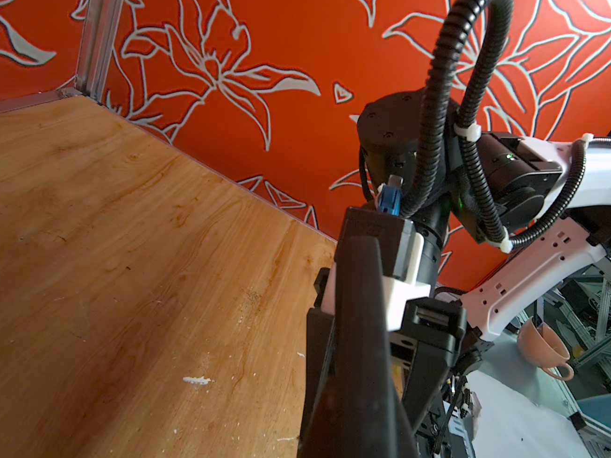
Q1. For this image, determine the depth of pixel <54, 52>. Give it in mm. Format: JSON
A1. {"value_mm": 597}

Q2. I'd like the distance from the camera to pixel <46, 245>. Give it in mm. Format: JSON
A2. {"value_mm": 408}

Q3. How far is it from pixel <294, 38> over to pixel <306, 169>? Give it in mm. Format: JSON
A3. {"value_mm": 250}

Q4. What's the distance from my viewpoint to pixel <538, 63>? Give it in mm. Format: JSON
A4. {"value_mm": 531}

